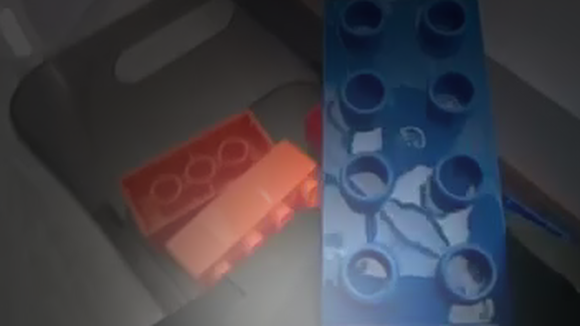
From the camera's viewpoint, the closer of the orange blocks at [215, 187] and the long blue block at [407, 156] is the long blue block.
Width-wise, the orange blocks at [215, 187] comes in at 1 inch.
